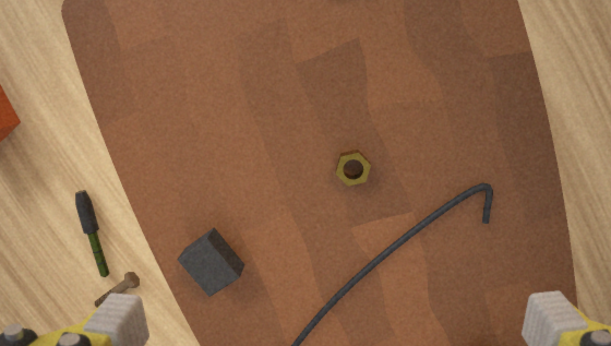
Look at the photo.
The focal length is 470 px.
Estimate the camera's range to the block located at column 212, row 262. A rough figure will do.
25cm
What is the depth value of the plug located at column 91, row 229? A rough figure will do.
26cm
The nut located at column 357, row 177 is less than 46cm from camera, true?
yes
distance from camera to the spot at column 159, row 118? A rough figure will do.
24cm
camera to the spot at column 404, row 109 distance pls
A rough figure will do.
24cm
